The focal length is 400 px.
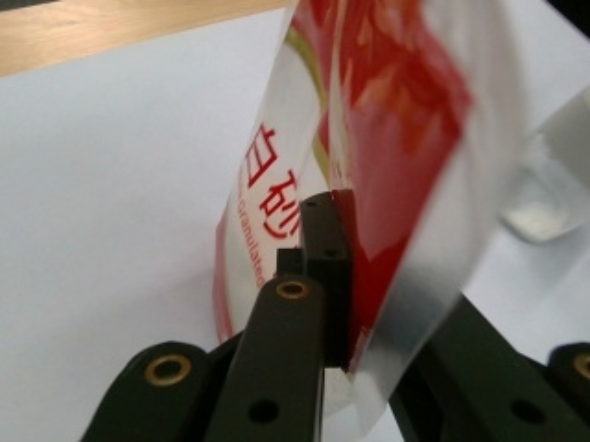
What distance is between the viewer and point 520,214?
296 millimetres

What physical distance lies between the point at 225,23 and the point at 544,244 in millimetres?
314

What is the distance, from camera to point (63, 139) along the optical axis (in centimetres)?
24.3

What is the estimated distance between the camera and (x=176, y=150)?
261 millimetres

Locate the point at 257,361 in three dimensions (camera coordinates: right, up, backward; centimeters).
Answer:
(-0.5, -2.1, -5.8)

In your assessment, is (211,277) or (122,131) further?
(122,131)

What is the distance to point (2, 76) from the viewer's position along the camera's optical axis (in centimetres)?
26.8

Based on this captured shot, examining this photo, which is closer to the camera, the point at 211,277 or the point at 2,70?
the point at 211,277

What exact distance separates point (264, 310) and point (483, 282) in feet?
0.838

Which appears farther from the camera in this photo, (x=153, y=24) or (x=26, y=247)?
(x=153, y=24)

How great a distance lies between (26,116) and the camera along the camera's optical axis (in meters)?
0.243

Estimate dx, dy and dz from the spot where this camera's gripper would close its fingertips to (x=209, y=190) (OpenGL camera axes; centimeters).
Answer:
(-6.4, 2.1, -14.3)

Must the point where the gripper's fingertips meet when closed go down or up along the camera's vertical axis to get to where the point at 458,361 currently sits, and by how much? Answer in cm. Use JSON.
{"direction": "down", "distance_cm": 1.8}

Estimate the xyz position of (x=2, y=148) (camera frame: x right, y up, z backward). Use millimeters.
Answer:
(-169, 42, -229)

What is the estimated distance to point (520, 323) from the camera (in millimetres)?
275

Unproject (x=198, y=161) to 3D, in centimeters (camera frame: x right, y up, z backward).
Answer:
(-6.3, 3.9, -26.2)

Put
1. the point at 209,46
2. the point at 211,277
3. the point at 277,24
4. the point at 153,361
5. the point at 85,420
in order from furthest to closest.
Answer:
the point at 277,24 > the point at 209,46 > the point at 211,277 > the point at 85,420 > the point at 153,361

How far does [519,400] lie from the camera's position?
1.99 inches

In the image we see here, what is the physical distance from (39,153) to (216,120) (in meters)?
0.111

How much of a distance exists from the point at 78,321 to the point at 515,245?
0.299 metres

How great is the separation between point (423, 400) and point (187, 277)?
7.01 inches

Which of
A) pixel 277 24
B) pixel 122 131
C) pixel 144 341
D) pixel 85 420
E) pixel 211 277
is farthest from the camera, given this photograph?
pixel 277 24

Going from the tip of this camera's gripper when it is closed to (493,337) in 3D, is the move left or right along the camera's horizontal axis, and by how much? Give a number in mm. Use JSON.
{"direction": "right", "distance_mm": 21}

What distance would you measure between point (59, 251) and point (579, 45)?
1.887 ft

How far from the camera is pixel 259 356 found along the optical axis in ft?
0.195

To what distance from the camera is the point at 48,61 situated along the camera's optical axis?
0.938ft

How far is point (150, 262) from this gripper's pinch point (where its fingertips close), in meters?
0.146
